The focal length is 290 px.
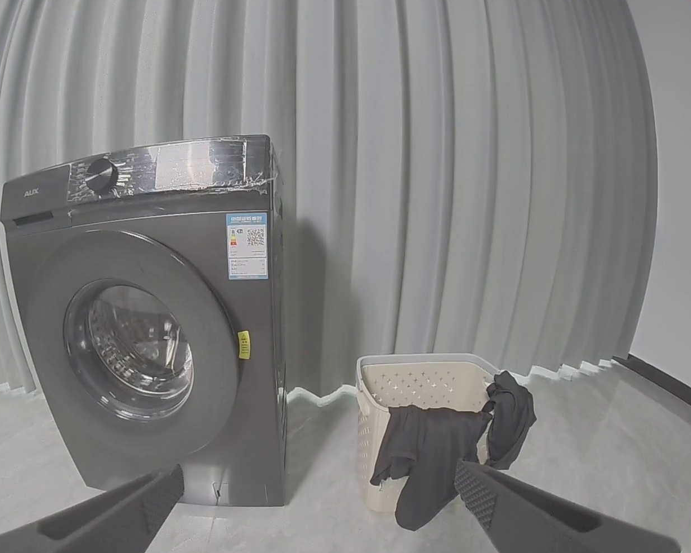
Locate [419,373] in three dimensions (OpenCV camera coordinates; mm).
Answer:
(213, 270, 786)

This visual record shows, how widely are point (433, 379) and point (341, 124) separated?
2.837 ft

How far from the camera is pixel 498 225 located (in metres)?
1.181

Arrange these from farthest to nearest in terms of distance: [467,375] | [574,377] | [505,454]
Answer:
[574,377] → [467,375] → [505,454]

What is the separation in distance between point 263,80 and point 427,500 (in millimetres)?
1266

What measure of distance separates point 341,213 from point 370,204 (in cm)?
12.1

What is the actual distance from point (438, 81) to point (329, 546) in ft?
4.827

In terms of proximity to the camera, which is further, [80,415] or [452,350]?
[452,350]

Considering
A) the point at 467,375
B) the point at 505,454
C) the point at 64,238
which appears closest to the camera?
the point at 64,238

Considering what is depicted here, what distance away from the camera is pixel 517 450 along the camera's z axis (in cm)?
52.4

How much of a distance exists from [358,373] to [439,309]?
62.2cm

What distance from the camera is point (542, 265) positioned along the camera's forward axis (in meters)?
1.231

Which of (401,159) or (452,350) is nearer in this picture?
(401,159)

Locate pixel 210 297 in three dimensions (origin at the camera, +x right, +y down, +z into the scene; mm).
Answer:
(-207, 29, 420)

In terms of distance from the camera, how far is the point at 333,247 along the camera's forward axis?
39.76 inches

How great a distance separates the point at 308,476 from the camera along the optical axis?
70.7 centimetres

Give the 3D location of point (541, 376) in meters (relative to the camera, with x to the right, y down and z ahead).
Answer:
(1.077, 0.498, 1.367)

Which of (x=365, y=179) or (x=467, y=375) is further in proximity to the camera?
(x=365, y=179)

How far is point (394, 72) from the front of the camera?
3.096 ft

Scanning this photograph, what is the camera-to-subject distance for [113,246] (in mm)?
387

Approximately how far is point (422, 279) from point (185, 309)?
885 millimetres

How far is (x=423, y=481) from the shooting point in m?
0.499

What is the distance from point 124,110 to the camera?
81.2 cm
